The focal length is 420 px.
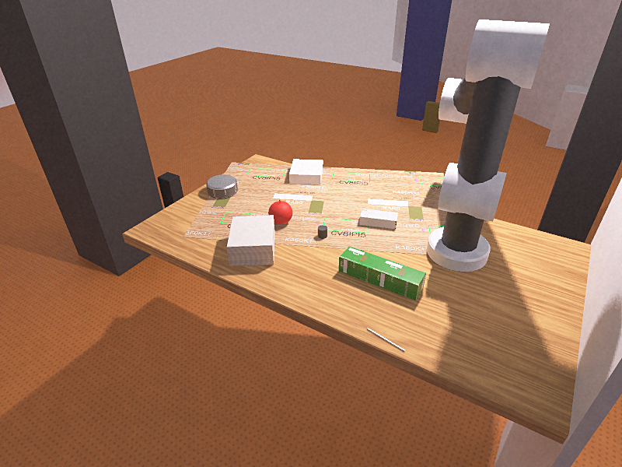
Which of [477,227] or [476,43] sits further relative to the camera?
[477,227]

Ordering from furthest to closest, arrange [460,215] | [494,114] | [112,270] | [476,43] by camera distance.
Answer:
[112,270] → [460,215] → [494,114] → [476,43]

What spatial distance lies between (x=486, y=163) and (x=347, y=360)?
1148 millimetres

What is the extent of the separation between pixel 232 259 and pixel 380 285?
1.053 ft

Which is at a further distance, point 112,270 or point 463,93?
point 112,270

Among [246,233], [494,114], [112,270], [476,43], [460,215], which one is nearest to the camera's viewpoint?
[476,43]

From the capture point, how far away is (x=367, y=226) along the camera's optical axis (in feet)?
3.440

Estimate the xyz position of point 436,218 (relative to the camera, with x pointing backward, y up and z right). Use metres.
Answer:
(-1.074, 0.039, 0.321)

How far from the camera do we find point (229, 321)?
190.1cm

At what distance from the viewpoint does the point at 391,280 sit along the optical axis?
0.841 metres

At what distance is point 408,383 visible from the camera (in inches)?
64.13

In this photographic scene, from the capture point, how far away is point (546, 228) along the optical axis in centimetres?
187.9

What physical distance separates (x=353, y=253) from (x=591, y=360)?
44.9 centimetres

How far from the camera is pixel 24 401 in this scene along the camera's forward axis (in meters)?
1.581

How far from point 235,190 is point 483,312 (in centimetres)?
71.0

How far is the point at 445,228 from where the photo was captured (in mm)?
907

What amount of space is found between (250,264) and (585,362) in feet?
2.088

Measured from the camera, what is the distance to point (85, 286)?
210.2cm

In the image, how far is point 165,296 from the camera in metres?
2.037

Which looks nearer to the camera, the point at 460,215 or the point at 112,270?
the point at 460,215

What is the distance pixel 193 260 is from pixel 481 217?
62.2cm

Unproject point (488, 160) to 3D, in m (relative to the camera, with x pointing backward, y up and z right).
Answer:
(-0.785, 0.136, 0.332)

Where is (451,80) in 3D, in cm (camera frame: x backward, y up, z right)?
(-101.7, 37.0, 34.0)
